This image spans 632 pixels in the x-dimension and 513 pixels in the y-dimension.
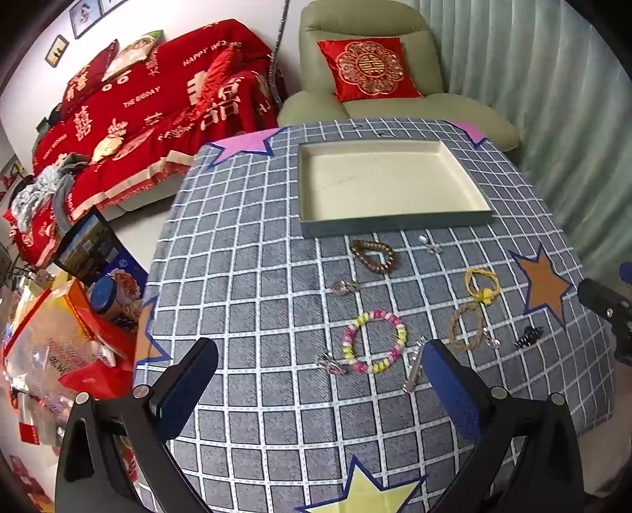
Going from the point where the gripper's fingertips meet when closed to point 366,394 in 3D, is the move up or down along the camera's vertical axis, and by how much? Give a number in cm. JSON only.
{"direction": "down", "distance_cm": 9.0}

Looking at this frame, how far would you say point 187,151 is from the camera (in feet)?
2.819

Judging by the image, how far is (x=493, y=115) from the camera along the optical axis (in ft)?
2.226

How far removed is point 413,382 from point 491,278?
179 millimetres

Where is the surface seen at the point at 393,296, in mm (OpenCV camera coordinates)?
(86, 31, 273)

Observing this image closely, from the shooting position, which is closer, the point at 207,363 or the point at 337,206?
the point at 207,363

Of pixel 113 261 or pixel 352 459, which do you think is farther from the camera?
pixel 113 261

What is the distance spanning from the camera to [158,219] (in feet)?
3.896

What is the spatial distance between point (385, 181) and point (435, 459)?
1.302ft

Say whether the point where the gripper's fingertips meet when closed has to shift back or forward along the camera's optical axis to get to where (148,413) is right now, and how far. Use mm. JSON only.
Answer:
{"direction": "back", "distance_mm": 76}

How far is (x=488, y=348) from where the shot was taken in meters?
0.224

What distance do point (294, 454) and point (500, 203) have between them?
1.622 ft

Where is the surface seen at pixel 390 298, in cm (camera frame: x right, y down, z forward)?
(8.2, 3.3, 27.2)

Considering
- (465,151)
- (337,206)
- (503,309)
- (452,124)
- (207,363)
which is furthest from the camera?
(452,124)

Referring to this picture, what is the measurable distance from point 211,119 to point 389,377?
1020 mm

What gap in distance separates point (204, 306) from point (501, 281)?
0.397 metres

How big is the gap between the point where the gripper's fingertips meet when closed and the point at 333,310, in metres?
0.141

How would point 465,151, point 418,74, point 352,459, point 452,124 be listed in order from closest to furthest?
point 352,459
point 465,151
point 452,124
point 418,74

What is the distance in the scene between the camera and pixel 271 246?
0.327 meters

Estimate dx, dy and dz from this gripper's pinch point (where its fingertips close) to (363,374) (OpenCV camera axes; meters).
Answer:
(0.046, 0.072, 0.100)

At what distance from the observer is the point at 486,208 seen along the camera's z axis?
1.004ft

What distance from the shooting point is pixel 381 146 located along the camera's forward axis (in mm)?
417

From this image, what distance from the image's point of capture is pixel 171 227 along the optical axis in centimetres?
36.8

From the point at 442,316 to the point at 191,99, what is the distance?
63.13 inches

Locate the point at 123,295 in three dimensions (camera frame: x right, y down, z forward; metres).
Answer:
(-0.455, 0.060, 0.432)

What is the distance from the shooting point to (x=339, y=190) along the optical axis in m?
0.369
